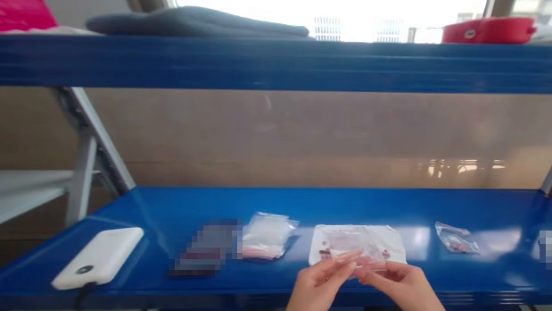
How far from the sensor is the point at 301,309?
301 mm

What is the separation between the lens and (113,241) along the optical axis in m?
0.587

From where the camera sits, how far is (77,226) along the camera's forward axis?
74.6cm

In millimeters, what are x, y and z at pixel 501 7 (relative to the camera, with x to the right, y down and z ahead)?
(553, -499, 634)

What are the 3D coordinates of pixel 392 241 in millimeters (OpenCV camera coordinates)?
(215, 218, 492)

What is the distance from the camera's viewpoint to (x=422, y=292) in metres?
0.280

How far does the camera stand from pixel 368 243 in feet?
1.625

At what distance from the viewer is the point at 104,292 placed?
499mm

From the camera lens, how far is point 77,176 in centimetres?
77.7

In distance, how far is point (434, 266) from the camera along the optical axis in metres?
0.845

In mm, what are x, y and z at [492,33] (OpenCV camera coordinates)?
(191, -148, 228)

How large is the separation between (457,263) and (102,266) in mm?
957

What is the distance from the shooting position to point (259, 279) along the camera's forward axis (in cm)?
50.4

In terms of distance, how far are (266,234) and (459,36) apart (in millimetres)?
485
